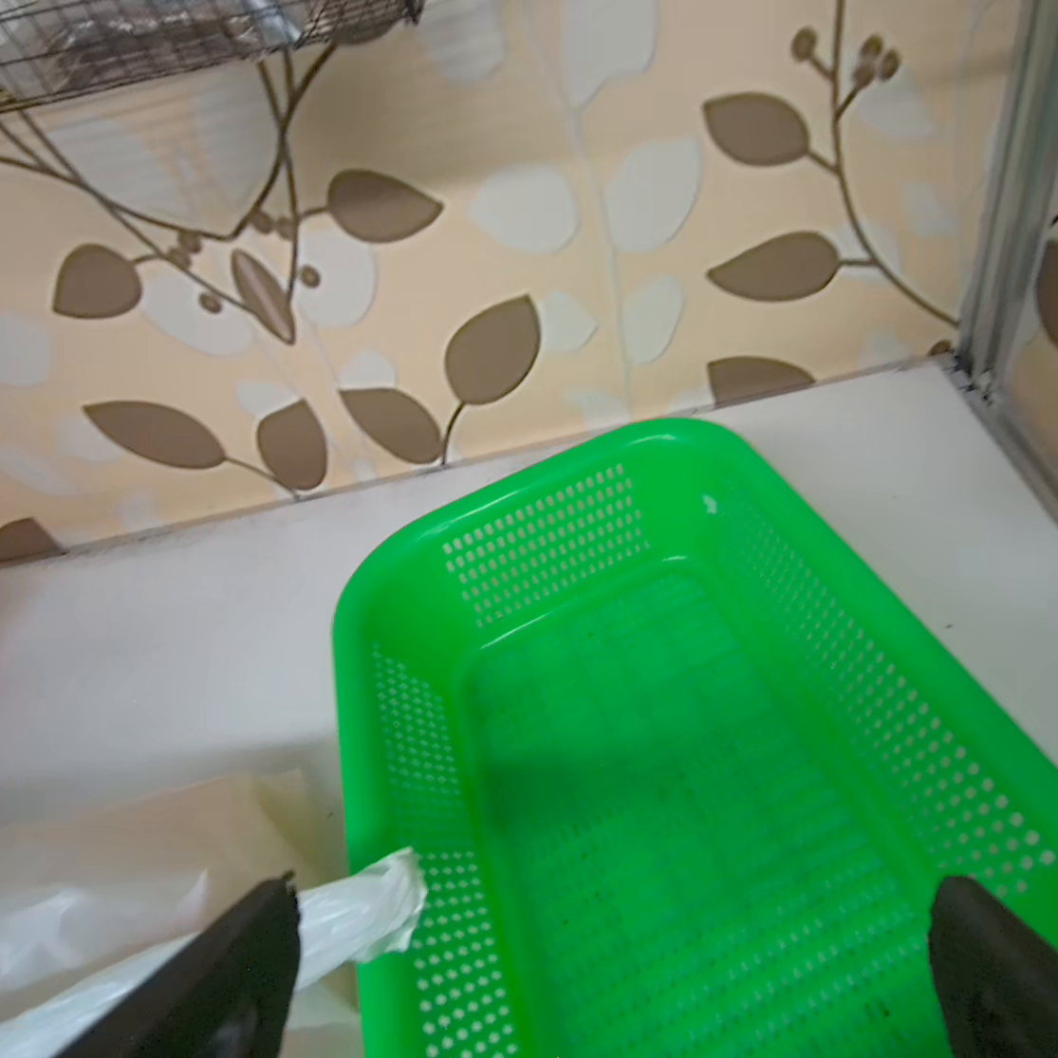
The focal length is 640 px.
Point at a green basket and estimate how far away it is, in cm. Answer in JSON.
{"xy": [683, 756], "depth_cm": 37.3}
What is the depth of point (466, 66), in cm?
44.2
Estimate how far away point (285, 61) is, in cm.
42.5
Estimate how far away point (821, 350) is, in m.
0.61
